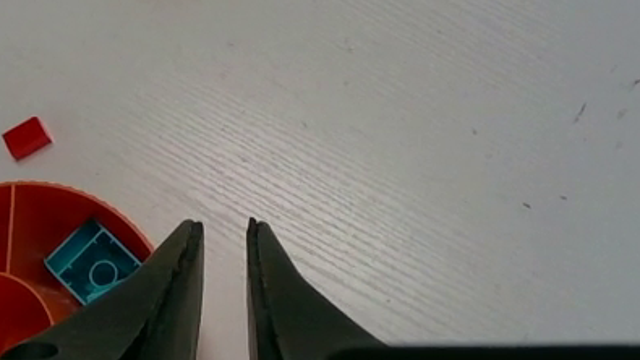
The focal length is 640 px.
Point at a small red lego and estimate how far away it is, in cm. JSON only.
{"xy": [26, 138], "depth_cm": 38.0}
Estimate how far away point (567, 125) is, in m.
0.376
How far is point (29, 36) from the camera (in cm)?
41.1
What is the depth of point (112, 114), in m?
0.392
